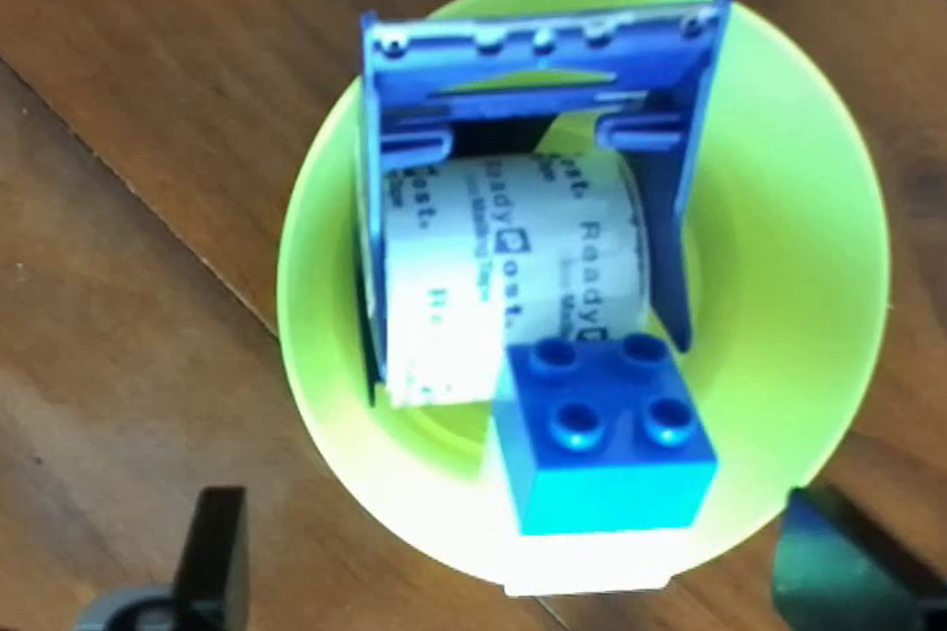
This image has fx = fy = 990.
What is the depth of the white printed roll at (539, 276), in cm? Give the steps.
Physical span ~ 4.8 cm
Edges: (385, 285), (647, 270)
Span in pixels = sqrt((647 - 385)**2 + (285 - 270)**2) = 262 px
Distance from the camera = focal length * physical span / span in pixels = 990 * 4.8 / 262 = 18.1 cm
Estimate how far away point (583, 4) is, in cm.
20.0
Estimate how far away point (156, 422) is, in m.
0.239
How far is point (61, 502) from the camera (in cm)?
24.1
